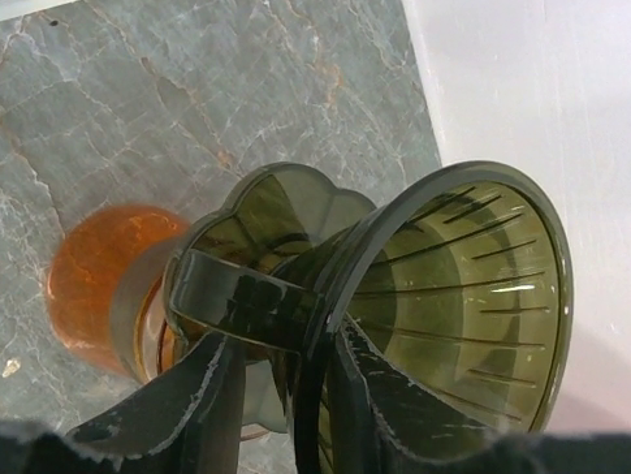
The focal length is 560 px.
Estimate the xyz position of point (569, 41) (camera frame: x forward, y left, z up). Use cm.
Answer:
(33.6, -14.8, 11.4)

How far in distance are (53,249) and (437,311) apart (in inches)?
7.63

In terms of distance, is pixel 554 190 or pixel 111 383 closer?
pixel 111 383

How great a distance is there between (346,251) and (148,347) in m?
0.095

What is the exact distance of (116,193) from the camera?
0.964 ft

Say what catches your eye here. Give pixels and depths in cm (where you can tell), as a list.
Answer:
- olive-green dripper (474, 278): 18.6 cm
- amber glass vessel (103, 278)

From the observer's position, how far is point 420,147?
0.432m

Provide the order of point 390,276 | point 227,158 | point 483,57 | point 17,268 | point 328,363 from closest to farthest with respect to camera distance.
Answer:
point 328,363
point 390,276
point 17,268
point 227,158
point 483,57

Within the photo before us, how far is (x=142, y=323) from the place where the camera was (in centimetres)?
19.7

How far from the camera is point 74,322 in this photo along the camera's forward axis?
269mm

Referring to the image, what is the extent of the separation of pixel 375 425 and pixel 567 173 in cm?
34.6

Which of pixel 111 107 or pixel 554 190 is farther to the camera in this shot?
pixel 554 190

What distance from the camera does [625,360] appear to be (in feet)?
1.346

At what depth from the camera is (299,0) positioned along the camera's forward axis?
355mm

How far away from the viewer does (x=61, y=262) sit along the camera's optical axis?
0.274m

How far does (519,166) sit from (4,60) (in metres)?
0.325

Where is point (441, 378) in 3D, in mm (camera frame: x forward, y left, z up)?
(189, -42, -48)

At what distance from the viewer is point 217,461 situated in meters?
0.086
